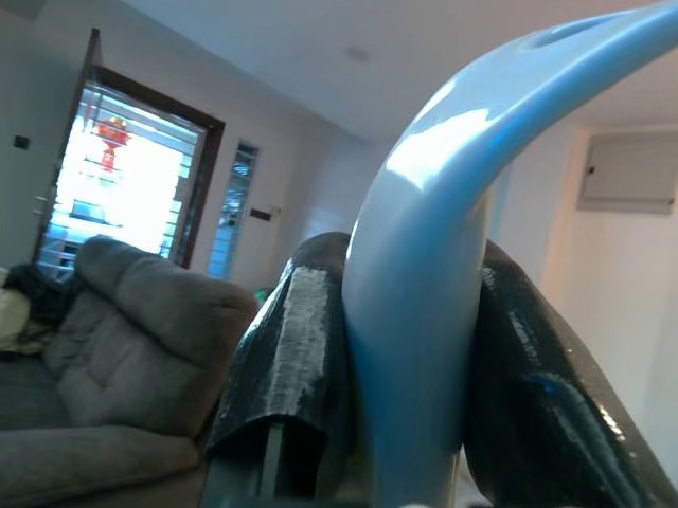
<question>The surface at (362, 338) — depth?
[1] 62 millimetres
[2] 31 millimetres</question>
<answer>1</answer>
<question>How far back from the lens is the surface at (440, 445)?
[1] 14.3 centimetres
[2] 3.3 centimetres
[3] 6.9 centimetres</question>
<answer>3</answer>
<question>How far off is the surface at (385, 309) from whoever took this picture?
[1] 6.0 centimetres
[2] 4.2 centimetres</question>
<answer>1</answer>
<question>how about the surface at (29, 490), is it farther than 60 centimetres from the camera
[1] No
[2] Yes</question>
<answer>2</answer>
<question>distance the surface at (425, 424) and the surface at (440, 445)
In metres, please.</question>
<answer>0.006 metres.</answer>
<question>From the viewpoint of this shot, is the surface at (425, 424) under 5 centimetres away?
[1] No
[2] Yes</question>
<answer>1</answer>
